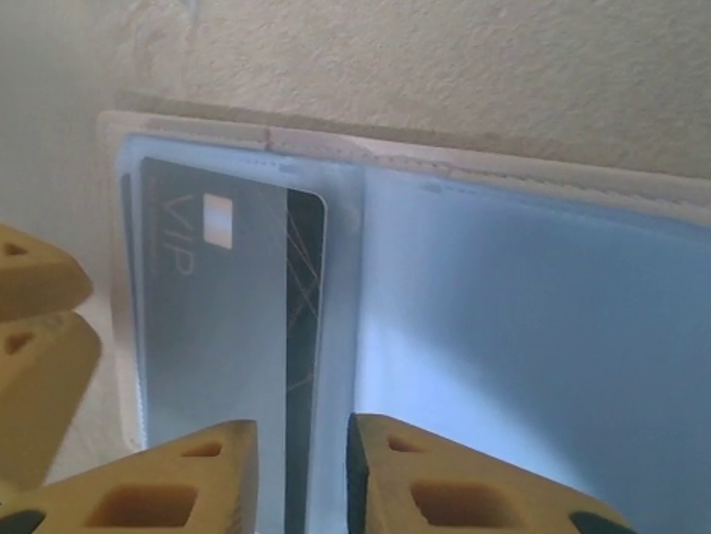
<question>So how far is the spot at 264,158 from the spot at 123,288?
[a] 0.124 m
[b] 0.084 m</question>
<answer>[b] 0.084 m</answer>
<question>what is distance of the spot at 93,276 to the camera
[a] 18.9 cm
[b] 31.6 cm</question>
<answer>[a] 18.9 cm</answer>
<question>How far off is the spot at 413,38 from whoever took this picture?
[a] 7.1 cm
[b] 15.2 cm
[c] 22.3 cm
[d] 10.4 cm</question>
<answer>[d] 10.4 cm</answer>
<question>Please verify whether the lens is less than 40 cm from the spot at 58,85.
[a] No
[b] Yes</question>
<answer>[b] Yes</answer>
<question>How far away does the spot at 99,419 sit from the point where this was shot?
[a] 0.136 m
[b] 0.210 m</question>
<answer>[b] 0.210 m</answer>
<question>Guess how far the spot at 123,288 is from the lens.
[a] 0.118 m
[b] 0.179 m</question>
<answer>[b] 0.179 m</answer>
